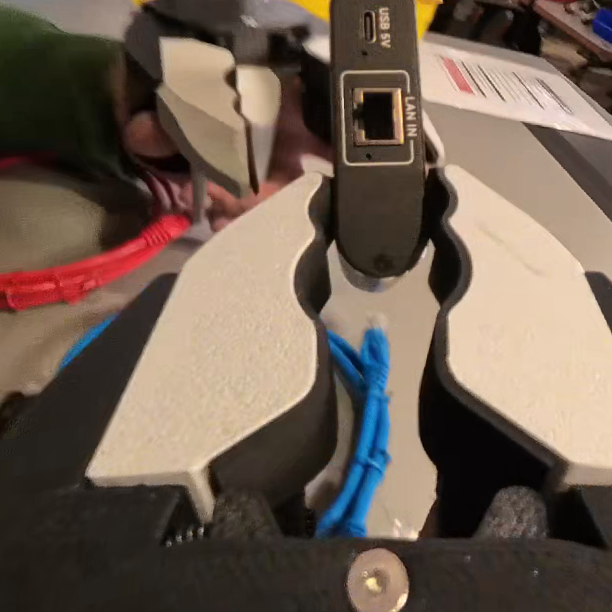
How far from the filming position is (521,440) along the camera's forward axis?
0.07 m

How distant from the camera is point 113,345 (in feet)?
0.29

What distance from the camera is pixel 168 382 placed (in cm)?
8.1

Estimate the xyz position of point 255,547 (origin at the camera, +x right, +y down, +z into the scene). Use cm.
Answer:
(-0.4, 2.3, 5.9)

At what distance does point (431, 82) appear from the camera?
0.60 m

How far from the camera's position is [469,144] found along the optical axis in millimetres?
502

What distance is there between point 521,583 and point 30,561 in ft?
0.16

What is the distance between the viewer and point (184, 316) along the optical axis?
3.56 inches

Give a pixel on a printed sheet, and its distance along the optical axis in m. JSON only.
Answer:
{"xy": [517, 94], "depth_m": 0.637}

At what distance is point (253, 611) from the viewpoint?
55 millimetres

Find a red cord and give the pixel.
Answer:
(32,291)

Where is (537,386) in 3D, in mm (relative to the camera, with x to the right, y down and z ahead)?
(32, 10, 72)

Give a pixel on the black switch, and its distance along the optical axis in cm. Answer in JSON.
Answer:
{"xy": [374, 115], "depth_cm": 11.9}

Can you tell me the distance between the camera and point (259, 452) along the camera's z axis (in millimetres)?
73
